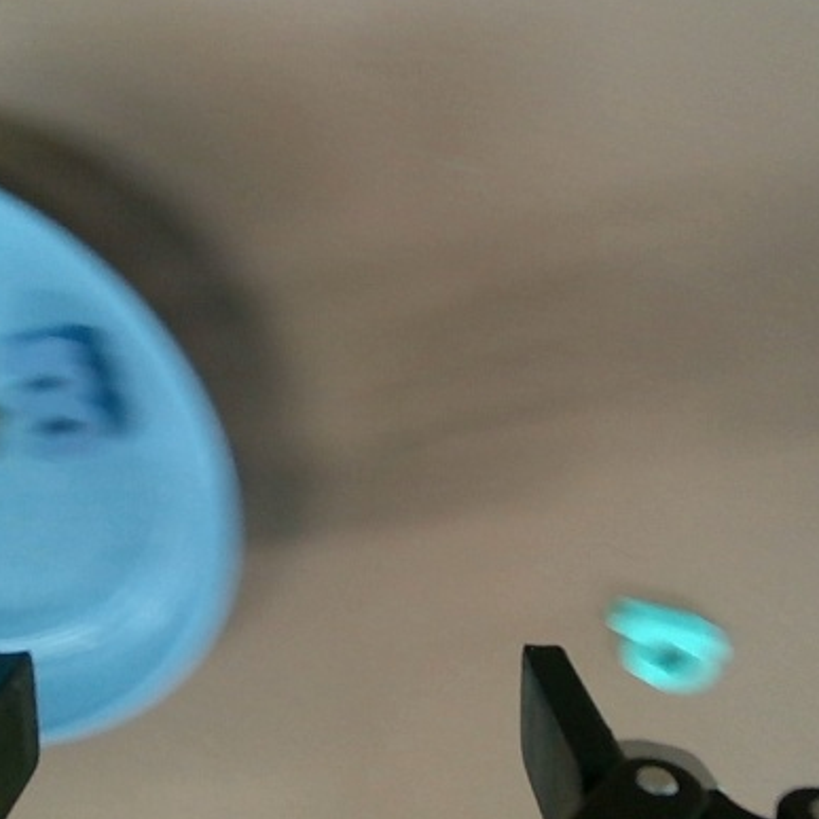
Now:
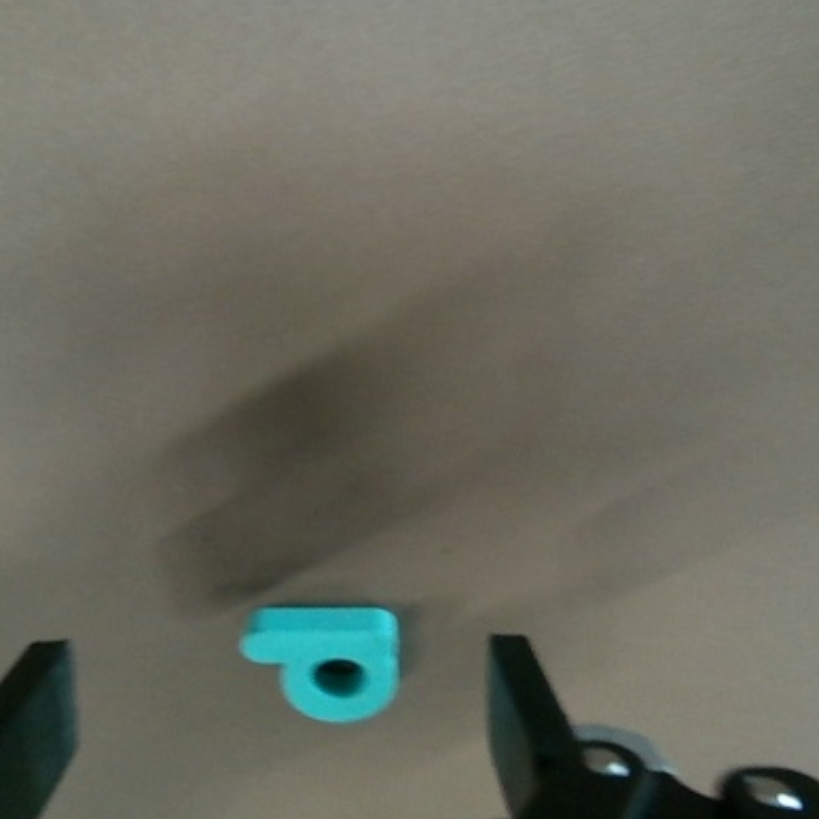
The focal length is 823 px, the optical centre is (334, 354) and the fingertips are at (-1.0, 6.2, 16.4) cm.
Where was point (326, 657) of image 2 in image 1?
[667, 643]
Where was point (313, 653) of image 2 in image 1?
[658, 638]
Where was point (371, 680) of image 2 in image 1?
[691, 665]
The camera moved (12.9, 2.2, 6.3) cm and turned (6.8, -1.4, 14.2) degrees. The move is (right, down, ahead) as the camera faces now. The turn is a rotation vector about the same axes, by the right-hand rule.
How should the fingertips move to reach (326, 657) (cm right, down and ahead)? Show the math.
In image 1: (667, 643)
Lens distortion: small
Without the rotation = (667, 643) rotated by (-6.8, 1.4, -14.2) degrees = (783, 661)
Parallax in x = 783 - 326 = 457 px
Pixels from centre = 783 - 334 = 449 px
Depth = (focal length * move right - pixels from centre * move ahead) / parallax = (823 * 12.9 - 449 * 6.3) / 457 = (10616.7 - 2828.7) / 457 = 7788 / 457 = 17.0 cm
Right of the camera = (x - centre x) * depth / focal length = (326 - 334) * 17.0 / 823 = -0.2 cm
Down from the camera = (y - centre y) * depth / focal length = (657 - 354) * 17.0 / 823 = 6.3 cm
Offset = (right, down, depth) - fingertips = (-0.2, 6.3, 17.0) - (-1.0, 6.2, 16.4) = (0.8, 0.1, 0.6) cm
Between the fingers? maybe
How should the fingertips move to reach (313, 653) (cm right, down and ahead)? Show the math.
In image 1: (658, 638)
Lens distortion: small
Without the rotation = (658, 638) rotated by (-6.8, 1.4, -14.2) degrees = (772, 657)
Parallax in x = 772 - 313 = 459 px
Pixels from centre = 772 - 334 = 438 px
Depth = (focal length * move right - pixels from centre * move ahead) / parallax = (823 * 12.9 - 438 * 6.3) / 459 = (10616.7 - 2759.4) / 459 = 7857.3 / 459 = 17.1 cm
Right of the camera = (x - centre x) * depth / focal length = (313 - 334) * 17.1 / 823 = -0.4 cm
Down from the camera = (y - centre y) * depth / focal length = (653 - 354) * 17.1 / 823 = 6.2 cm
Offset = (right, down, depth) - fingertips = (-0.4, 6.2, 17.1) - (-1.0, 6.2, 16.4) = (0.6, 0.0, 0.7) cm
Between the fingers? maybe
